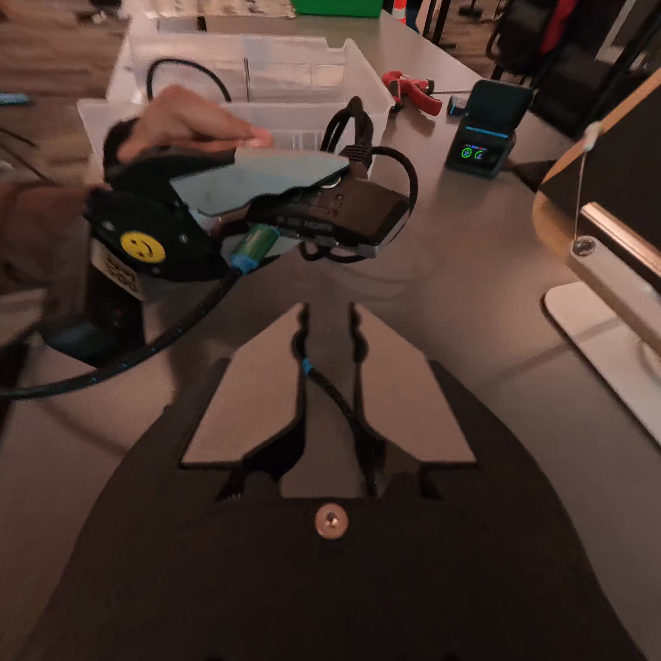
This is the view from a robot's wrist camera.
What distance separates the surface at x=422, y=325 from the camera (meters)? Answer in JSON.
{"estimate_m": 0.258}
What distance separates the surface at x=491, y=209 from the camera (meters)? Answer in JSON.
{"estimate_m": 0.364}
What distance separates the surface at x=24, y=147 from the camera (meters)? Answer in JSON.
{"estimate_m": 1.703}
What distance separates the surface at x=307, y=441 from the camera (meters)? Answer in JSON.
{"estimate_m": 0.197}
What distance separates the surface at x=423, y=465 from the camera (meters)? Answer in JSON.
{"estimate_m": 0.063}
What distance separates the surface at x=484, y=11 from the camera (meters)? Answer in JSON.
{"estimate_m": 4.414}
